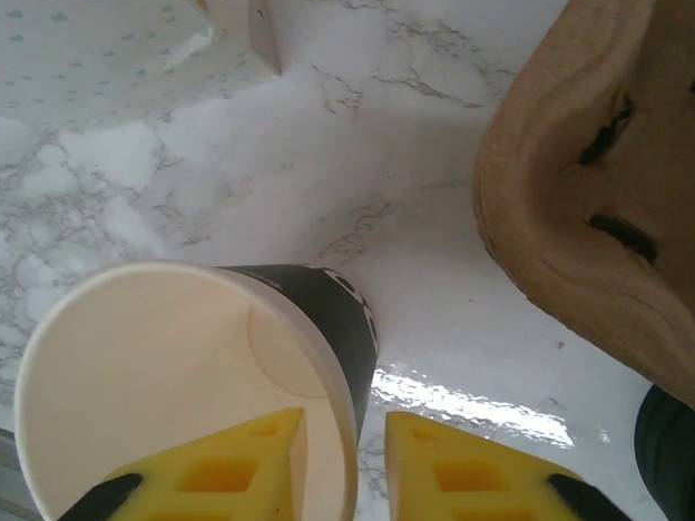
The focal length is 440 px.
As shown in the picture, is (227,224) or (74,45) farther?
(227,224)

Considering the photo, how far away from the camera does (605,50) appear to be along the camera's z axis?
0.094 meters

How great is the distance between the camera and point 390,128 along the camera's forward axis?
0.618 feet

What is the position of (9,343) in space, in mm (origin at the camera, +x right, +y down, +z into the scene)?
(-196, 48, 250)

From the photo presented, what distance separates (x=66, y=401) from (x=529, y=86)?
14.2 cm

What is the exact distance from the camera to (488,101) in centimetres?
17.8

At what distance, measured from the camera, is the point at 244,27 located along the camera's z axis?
0.164 m

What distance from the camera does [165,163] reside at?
0.706 feet

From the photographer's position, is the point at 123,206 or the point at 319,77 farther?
the point at 123,206

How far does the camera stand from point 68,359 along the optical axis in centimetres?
11.5

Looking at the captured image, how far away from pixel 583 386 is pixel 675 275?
69mm

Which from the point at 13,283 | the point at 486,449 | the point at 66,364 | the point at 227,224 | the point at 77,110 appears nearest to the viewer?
the point at 486,449

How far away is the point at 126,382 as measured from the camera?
133mm

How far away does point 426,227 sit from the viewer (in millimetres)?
189

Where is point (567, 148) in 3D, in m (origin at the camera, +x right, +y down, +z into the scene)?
(0.059, -0.030, 0.117)

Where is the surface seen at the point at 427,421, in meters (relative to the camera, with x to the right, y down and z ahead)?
(0.015, 0.031, 0.083)

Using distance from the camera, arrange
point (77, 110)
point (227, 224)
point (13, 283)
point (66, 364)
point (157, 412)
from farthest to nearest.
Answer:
1. point (13, 283)
2. point (227, 224)
3. point (77, 110)
4. point (157, 412)
5. point (66, 364)

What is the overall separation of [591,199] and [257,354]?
0.481 ft

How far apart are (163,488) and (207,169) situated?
0.172 meters

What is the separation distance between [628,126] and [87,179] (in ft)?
0.786

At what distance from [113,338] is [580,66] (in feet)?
0.449

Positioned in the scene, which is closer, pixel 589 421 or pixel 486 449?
pixel 486 449

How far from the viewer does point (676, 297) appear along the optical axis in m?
0.097
